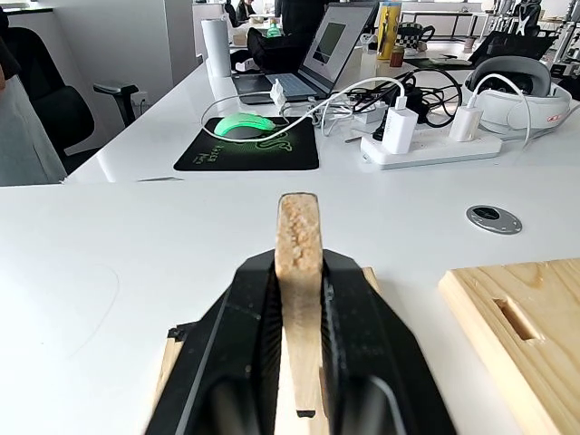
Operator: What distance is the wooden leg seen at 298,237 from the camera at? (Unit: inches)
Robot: Its depth is about 3.3 inches.
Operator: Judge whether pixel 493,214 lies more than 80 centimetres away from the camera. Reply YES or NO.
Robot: NO
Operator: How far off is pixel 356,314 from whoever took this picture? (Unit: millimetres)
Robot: About 63 millimetres from the camera.
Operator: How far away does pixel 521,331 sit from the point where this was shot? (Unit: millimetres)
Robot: 197 millimetres from the camera.
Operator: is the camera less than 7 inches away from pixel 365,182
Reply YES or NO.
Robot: NO
